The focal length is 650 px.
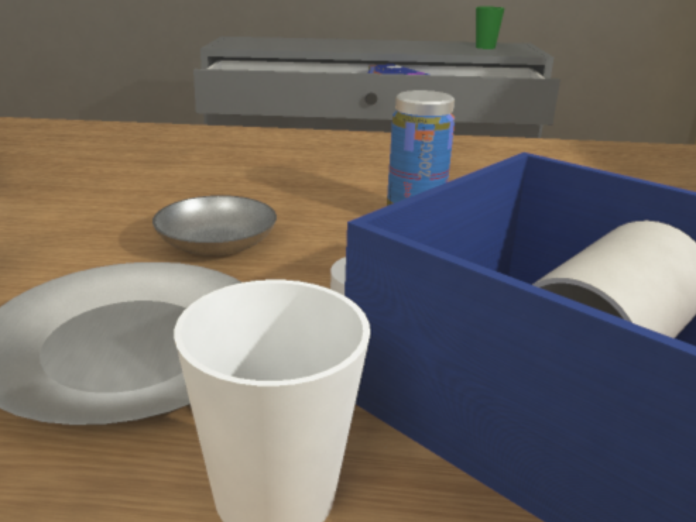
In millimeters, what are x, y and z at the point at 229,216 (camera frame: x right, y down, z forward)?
(-121, -45, 647)

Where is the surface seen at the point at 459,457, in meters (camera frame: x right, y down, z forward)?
(0.060, 0.107, 0.363)

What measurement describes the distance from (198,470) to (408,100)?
398 millimetres

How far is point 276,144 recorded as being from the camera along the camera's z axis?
0.919 metres

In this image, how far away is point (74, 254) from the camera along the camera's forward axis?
1.901ft

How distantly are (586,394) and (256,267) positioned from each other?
337 millimetres

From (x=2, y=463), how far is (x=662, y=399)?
1.084ft

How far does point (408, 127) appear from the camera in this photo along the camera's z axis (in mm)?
620

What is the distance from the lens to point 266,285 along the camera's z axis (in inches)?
13.12

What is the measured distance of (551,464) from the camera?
0.323 meters

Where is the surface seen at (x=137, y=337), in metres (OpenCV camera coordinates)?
(-0.151, 0.055, 0.457)

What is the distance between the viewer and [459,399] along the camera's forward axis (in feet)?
1.147

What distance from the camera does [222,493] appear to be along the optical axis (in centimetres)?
30.7

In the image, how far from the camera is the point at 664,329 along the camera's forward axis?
35.8 cm

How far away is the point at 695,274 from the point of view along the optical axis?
39.5 cm
